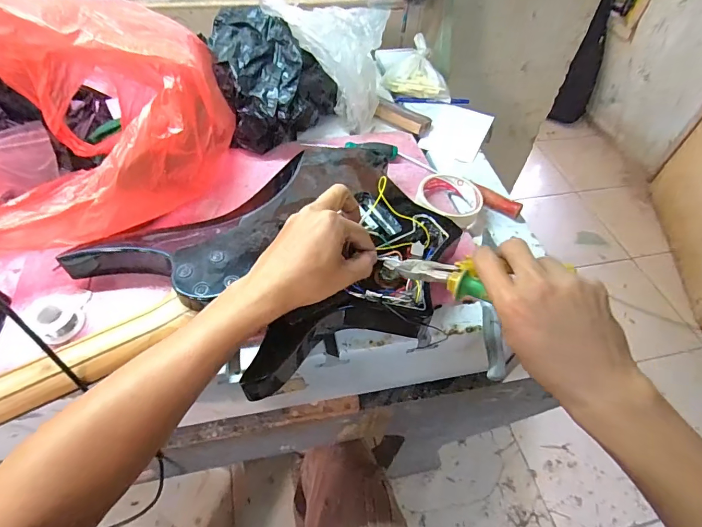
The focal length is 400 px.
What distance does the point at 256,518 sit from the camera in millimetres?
1011

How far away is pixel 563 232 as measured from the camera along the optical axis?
5.145ft

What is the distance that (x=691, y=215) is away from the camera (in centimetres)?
146.3

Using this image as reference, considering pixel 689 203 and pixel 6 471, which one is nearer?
pixel 6 471

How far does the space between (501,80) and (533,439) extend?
1.072 metres

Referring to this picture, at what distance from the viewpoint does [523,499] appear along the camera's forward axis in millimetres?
1048

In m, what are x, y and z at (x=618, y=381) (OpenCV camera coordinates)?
(0.186, 0.082, 0.276)

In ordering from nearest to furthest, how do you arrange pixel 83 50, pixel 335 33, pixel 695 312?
pixel 83 50
pixel 335 33
pixel 695 312

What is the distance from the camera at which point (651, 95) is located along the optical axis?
1718 mm

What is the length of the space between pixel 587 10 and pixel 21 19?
1.275 m

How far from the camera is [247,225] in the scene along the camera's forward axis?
45.1 centimetres

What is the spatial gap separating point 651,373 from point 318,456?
1.129 m

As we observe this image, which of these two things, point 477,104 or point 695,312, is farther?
point 695,312

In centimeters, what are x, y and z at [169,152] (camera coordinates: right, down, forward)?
(-20.4, -12.5, 44.6)

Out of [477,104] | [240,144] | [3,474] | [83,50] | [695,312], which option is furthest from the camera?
[695,312]

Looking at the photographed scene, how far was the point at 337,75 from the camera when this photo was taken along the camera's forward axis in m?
0.565

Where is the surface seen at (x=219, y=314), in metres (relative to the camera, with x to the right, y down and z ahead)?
(-0.106, 0.041, 0.320)

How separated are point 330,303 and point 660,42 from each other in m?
2.068

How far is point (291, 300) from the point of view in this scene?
33.6cm

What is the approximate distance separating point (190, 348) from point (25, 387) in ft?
0.598

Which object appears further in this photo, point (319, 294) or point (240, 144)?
point (240, 144)

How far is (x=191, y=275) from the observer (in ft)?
1.325

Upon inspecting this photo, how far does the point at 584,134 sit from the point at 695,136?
516mm
